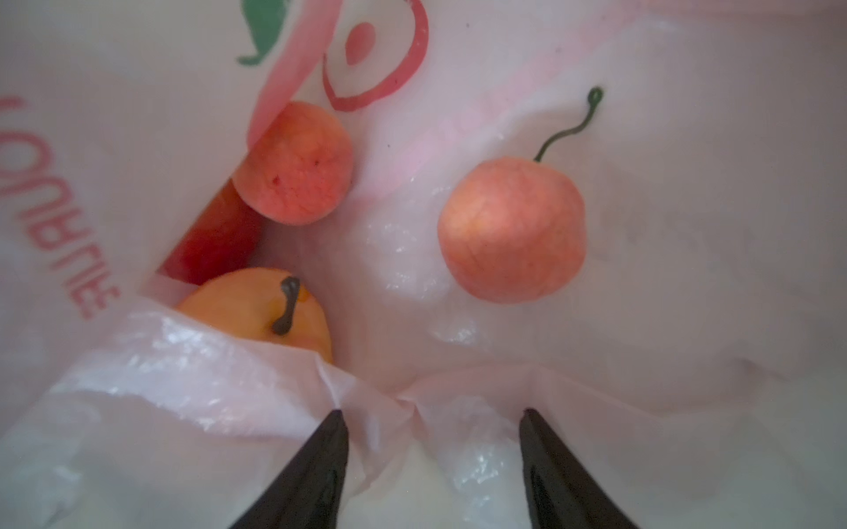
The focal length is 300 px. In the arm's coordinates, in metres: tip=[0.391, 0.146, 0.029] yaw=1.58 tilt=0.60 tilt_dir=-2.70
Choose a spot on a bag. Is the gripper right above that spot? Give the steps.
Bag: pixel (677, 362)
Where the gripper would land: (439, 408)
Error right in the image: about 0.075 m
Error up in the image: about 0.019 m
Image right, in the arm's axes = (cos(yaw), sin(yaw)) = (cos(1.58), sin(1.58)) = (-0.009, 1.000)
Image up, in the arm's axes = (-sin(yaw), cos(yaw)) = (-1.000, -0.009)
Move = error right * image right + error up * image up = 0.075 * (-0.009, 1.000) + 0.019 * (-1.000, -0.009) = (-0.020, 0.075) m
Goal = tip + move = (0.391, 0.146) + (-0.020, 0.075) = (0.371, 0.221) m
Distance to move = sqrt((-0.020)^2 + 0.075^2) = 0.078 m
Lined up (within 0.02 m)? 0.078 >= 0.02, so no
